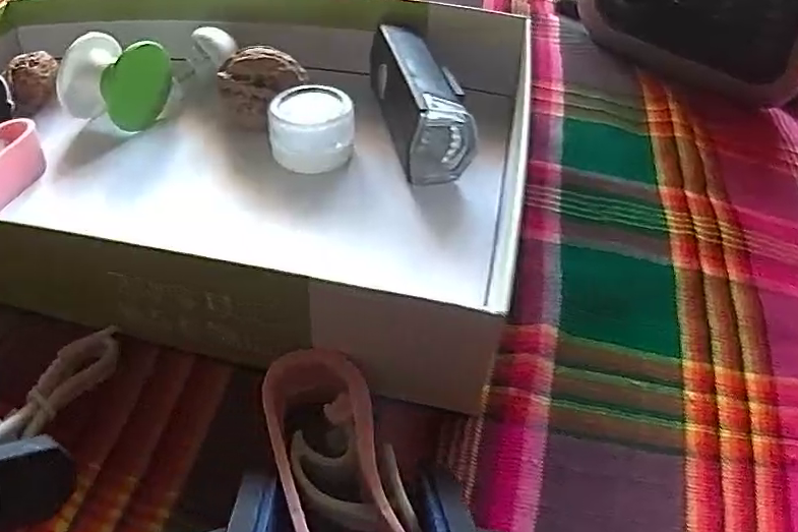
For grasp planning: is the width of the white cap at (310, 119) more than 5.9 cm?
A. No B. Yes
A

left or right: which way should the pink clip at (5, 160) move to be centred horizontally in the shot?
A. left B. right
B

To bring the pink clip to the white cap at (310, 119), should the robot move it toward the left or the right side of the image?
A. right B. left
A

